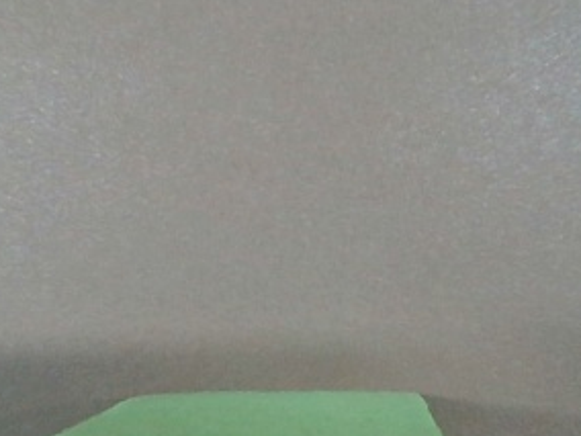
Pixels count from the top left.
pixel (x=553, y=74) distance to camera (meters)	0.160
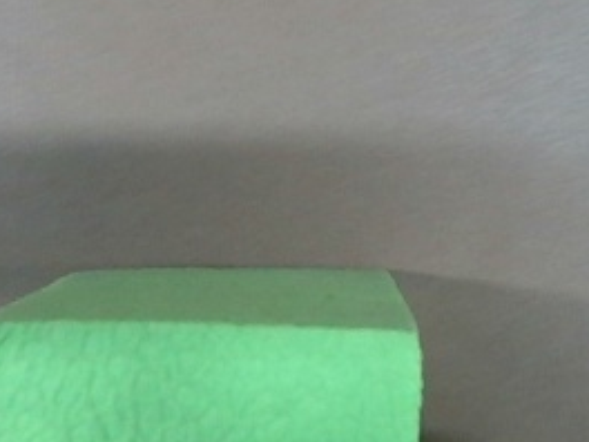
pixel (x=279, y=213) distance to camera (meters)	0.171
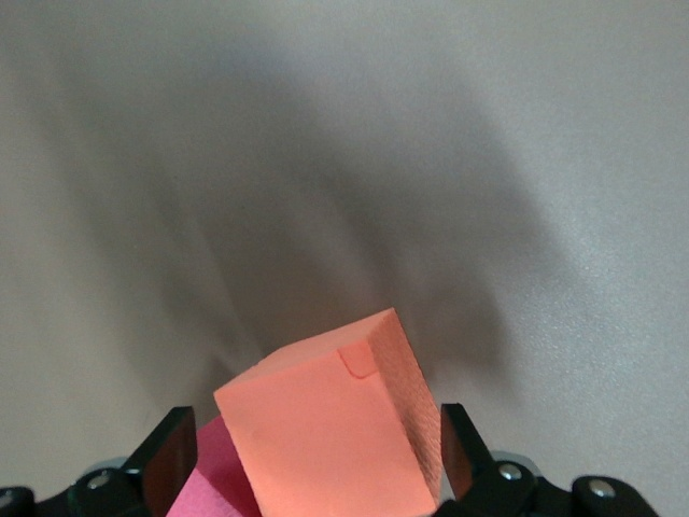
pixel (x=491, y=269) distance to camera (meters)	0.172
